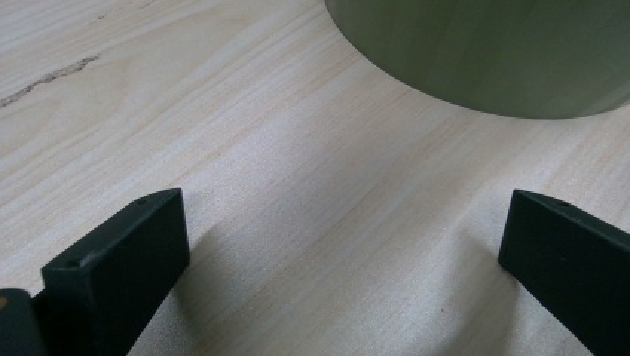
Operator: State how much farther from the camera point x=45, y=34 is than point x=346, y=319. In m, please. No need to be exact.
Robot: 0.05 metres
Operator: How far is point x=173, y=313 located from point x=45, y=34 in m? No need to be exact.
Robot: 0.14 metres
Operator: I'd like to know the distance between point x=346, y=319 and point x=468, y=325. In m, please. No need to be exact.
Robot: 0.03 metres
